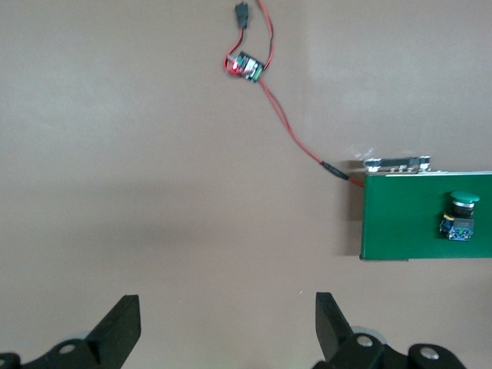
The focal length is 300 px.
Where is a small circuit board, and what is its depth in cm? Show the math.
Location: (247, 67)
Opposite edges: (229, 57), (260, 73)
Span in the image = sqrt((260 - 229)**2 + (73 - 57)**2) = 35 px
Real span ~ 6.1 cm
Depth = focal length * real span / span in the image = 300 * 6.1 / 35 = 52.3 cm
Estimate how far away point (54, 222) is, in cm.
59.0
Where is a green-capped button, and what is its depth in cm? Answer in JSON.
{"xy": [465, 197], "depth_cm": 48.6}
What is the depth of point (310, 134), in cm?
54.8
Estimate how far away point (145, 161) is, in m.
0.563
